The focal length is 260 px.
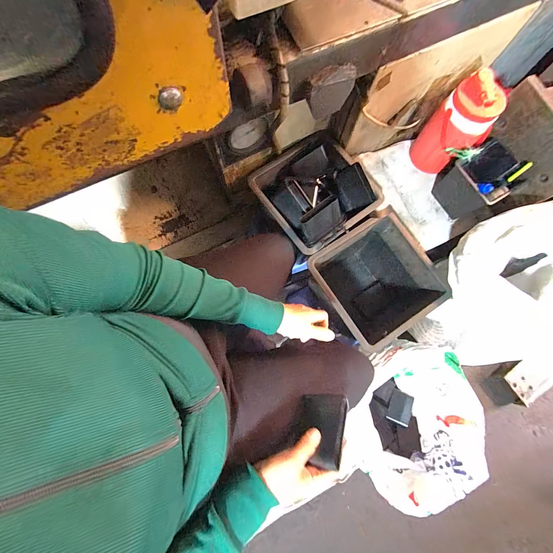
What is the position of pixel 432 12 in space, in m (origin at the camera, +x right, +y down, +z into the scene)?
(0.257, -0.434, 0.433)

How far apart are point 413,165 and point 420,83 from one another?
202 millimetres

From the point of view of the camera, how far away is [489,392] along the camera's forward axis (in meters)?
1.02

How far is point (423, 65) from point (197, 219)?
2.274 ft

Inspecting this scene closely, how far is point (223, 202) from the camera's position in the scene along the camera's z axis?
849mm

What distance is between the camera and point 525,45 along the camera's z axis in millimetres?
674

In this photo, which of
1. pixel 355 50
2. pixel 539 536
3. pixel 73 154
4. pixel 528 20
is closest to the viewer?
pixel 73 154

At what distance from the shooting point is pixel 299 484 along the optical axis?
969 millimetres

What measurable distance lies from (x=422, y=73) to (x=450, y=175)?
0.25 metres

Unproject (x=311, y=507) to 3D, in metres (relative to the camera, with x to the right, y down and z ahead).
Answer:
(0.127, 0.837, 0.953)

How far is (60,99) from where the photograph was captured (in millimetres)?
256

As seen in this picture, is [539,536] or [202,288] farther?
[539,536]

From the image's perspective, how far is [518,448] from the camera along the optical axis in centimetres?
97.7

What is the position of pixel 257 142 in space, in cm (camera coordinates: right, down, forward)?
(-4.6, -31.6, 62.3)

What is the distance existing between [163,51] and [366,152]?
25.35 inches

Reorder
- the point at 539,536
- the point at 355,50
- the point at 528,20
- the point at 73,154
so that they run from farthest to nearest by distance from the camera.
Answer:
the point at 539,536, the point at 528,20, the point at 355,50, the point at 73,154

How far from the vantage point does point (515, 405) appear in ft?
3.40

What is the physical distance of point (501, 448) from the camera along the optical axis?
3.280ft

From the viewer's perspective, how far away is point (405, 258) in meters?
0.70

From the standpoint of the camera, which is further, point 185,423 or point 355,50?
point 355,50

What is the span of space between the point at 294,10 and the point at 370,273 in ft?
2.24

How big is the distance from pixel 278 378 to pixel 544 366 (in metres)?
1.17

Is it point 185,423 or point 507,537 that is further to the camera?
point 507,537
